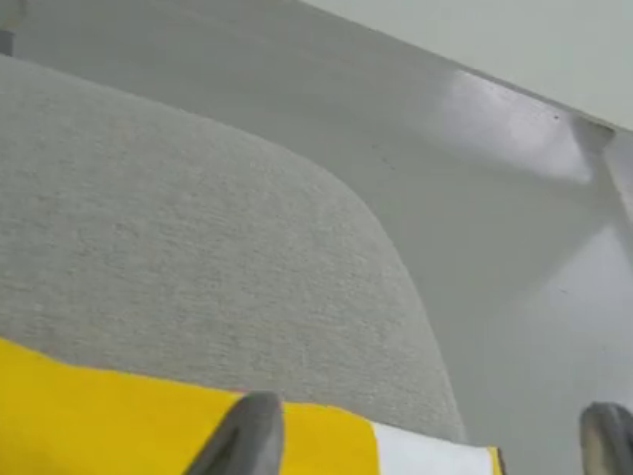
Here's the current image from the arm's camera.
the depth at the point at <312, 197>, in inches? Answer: 14.6 inches
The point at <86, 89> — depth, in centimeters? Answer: 35.2 centimeters
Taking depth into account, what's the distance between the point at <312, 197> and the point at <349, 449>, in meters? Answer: 0.159 meters
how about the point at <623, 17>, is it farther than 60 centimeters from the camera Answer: yes
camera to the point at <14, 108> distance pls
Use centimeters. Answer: 31.1 centimeters
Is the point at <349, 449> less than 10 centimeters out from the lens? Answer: no
